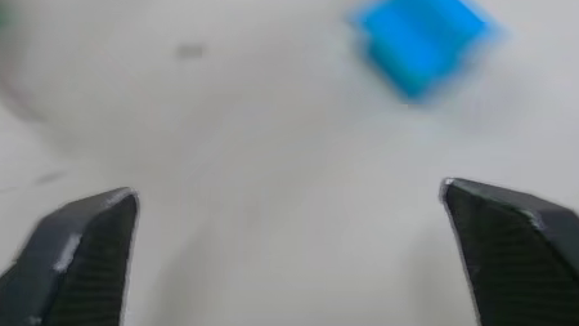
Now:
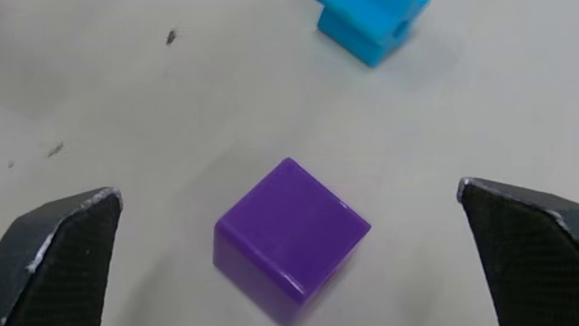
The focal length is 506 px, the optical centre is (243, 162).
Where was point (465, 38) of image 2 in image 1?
[545, 67]
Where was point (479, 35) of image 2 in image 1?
[563, 64]
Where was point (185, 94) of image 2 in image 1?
[207, 137]
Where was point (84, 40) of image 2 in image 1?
[105, 69]
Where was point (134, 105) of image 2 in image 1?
[151, 148]
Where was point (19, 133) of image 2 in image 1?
[33, 178]
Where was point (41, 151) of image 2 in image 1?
[53, 200]
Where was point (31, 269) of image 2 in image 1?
on the gripper
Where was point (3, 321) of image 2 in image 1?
on the gripper
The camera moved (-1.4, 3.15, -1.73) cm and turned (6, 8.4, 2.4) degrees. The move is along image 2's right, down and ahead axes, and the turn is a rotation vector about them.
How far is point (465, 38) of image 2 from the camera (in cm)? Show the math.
In image 1: (545, 67)
Lens distortion: small
Without the rotation = (545, 67) rotated by (-6, -8.4, -2.4) degrees = (446, 116)
Disparity in y = 116 - 38 = 78 px
Pixels from centre = 116 - 162 = -46 px
Depth = (focal length * move down - pixels from centre * move ahead) / disparity = (506 * 3.15 - (-46) * (-1.73)) / 78 = (1593.9 - 79.58) / 78 = 1514.32 / 78 = 19.4 cm
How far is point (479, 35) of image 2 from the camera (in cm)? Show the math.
In image 1: (563, 64)
Lens distortion: too large to triangulate
Depth by eye: about 19.6 cm
